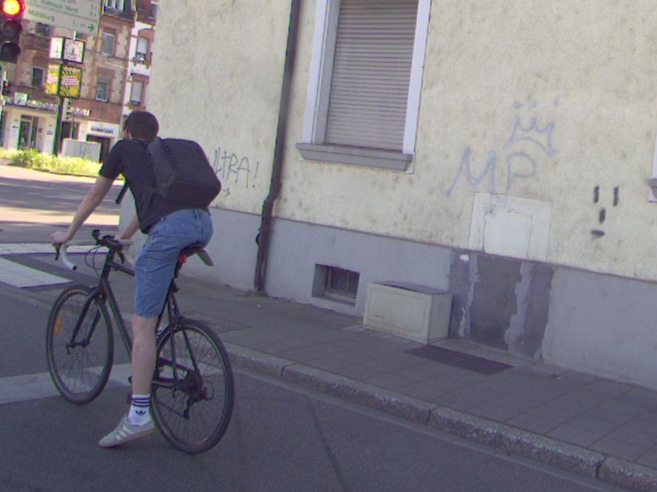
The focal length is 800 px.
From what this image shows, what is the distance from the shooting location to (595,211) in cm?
682

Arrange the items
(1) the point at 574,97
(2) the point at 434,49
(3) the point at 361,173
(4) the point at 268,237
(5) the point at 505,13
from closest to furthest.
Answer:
(1) the point at 574,97 < (5) the point at 505,13 < (2) the point at 434,49 < (3) the point at 361,173 < (4) the point at 268,237

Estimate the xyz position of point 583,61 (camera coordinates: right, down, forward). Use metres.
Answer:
(2.28, -1.59, 6.89)

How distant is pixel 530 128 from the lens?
723cm

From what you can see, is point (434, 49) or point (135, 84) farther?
point (135, 84)

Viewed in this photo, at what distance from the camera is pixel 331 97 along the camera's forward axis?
29.6 feet

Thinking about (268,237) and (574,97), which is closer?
(574,97)

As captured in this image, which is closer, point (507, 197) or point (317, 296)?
point (507, 197)

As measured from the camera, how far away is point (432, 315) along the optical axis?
7.40m

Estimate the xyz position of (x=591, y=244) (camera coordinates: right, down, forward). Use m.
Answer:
(2.31, 0.00, 6.83)

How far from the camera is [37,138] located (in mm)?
65033

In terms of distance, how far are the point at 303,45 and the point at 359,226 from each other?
2.14 metres

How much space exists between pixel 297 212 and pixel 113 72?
6302cm

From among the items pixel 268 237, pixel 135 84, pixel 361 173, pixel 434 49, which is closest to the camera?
pixel 434 49

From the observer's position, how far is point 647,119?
6.50 metres

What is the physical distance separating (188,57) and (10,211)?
837 cm

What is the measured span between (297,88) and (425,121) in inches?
70.0

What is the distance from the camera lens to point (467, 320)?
7.56 m

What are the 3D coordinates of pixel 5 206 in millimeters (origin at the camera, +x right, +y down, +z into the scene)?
(-6681, -831, 18228)

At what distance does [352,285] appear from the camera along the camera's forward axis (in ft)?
28.8

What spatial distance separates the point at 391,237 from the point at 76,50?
99.2ft

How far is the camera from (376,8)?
8611 millimetres

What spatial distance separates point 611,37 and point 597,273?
6.58ft
